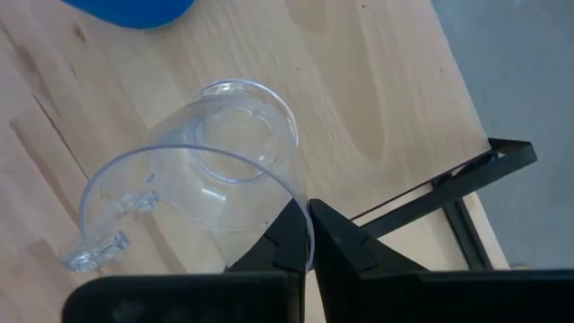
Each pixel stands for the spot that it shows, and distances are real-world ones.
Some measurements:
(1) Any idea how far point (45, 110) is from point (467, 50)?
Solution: approx. 1.10 m
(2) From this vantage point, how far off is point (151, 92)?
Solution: approx. 0.19 m
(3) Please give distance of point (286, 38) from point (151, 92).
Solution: approx. 0.09 m
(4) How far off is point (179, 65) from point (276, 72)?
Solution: approx. 0.06 m
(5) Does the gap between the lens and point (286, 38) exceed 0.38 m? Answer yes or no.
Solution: no
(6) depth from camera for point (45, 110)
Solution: approx. 0.33 m
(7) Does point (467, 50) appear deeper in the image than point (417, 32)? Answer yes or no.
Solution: yes
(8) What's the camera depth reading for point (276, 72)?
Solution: approx. 0.19 m
